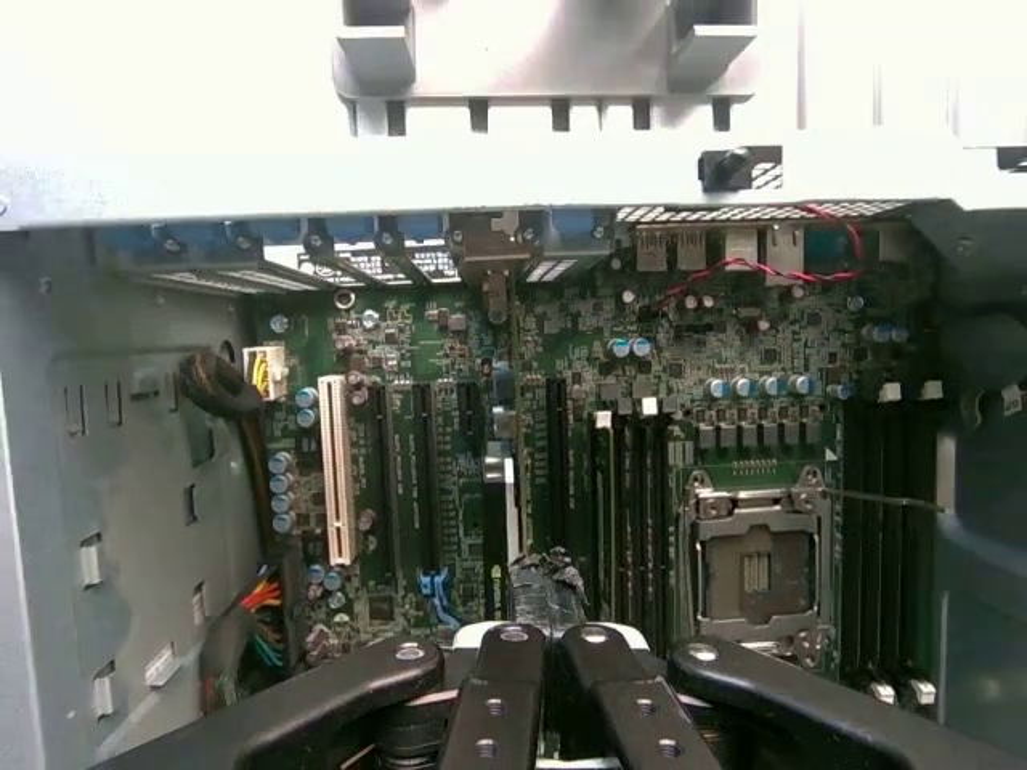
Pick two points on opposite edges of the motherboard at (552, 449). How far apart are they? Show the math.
Real span ≈ 27.5 cm
Opposite edges: (268, 449), (844, 449)
Apparent span = 844 - 268 = 576 px
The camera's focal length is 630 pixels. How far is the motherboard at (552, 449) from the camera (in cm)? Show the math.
Distance from the camera = focal length × real span / apparent span = 630 × 27.5 / 576 = 30.1 cm
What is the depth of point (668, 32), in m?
0.301
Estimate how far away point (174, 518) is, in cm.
22.3
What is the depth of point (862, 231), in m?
0.284
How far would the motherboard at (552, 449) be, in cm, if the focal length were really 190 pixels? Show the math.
Distance from the camera = focal length × real span / apparent span = 190 × 27.5 / 576 = 9.1 cm
